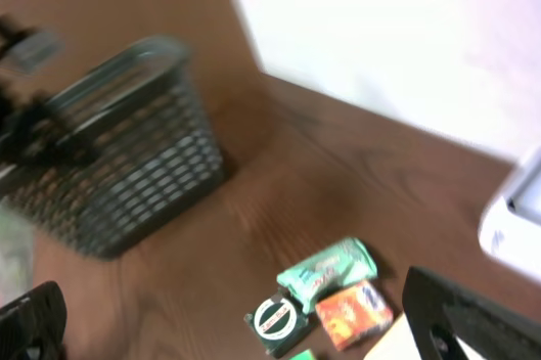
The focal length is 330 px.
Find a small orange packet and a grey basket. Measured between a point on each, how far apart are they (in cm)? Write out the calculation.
Small orange packet: pixel (355, 313), depth ≈ 37.9 cm
Grey basket: pixel (102, 203), depth ≈ 58.7 cm
Offset across the image ≈ 38.4 cm
Depth offset = 58.7 - 37.9 = 20.8 cm
Straight-line distance = √(offset across the image² + depth offset²) = √(38.4² + 20.8²) = 43.7 cm
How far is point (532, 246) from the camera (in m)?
0.34
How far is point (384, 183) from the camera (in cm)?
53.3
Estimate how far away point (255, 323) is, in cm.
43.2
